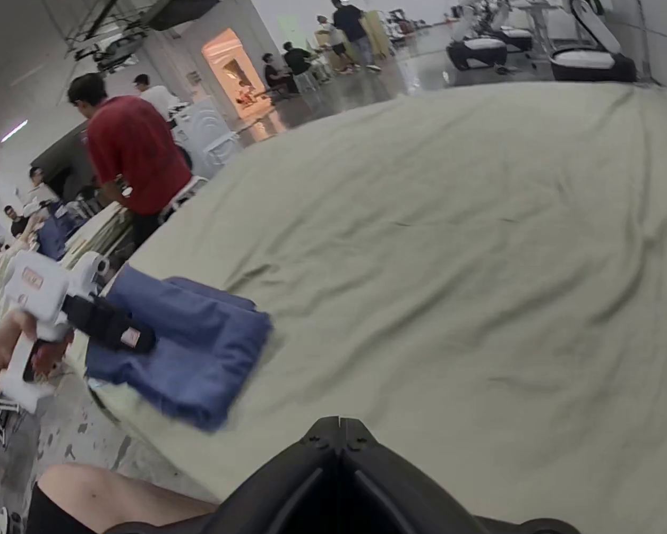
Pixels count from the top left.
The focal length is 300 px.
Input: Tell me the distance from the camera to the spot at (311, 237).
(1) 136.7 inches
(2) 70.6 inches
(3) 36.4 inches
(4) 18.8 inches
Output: (4) 18.8 inches
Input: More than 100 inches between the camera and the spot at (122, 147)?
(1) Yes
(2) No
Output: (2) No
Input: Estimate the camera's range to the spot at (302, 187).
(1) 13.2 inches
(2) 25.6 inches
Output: (2) 25.6 inches
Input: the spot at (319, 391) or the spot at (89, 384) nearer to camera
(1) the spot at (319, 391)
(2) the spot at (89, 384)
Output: (1) the spot at (319, 391)
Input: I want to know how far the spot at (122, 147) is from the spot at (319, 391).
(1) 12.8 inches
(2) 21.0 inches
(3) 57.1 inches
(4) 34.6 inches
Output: (3) 57.1 inches
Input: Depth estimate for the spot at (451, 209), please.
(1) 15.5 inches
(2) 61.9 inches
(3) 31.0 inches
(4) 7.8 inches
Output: (1) 15.5 inches
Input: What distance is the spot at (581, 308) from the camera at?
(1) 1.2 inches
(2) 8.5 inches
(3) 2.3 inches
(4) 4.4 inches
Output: (2) 8.5 inches
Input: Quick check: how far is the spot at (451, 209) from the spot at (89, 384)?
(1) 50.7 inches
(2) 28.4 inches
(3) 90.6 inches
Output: (2) 28.4 inches
